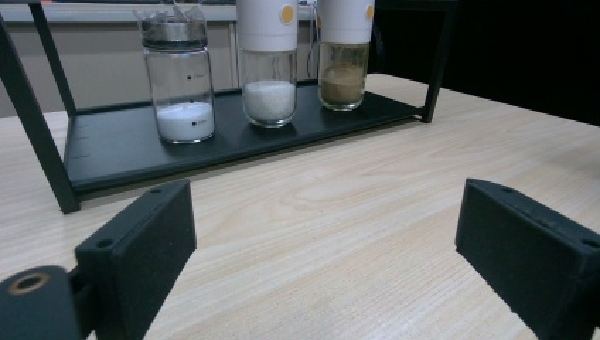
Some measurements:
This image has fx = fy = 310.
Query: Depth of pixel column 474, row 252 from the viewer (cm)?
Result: Maybe 8.7 cm.
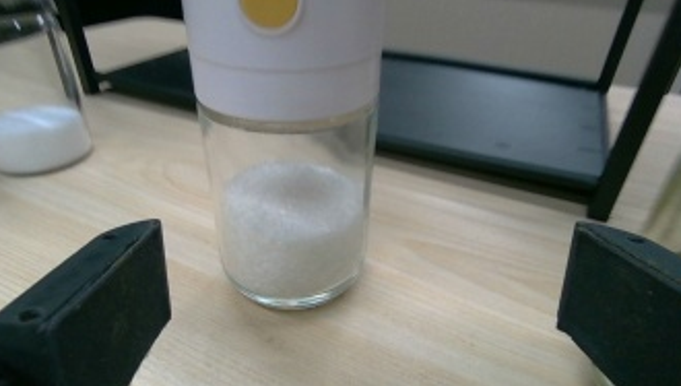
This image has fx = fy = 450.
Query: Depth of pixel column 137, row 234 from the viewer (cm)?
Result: Maybe 8.6 cm.
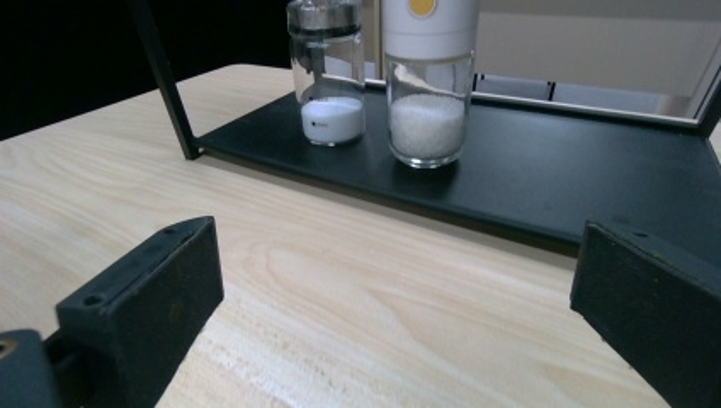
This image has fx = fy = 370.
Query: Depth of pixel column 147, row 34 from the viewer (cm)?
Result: Maybe 26.9 cm.
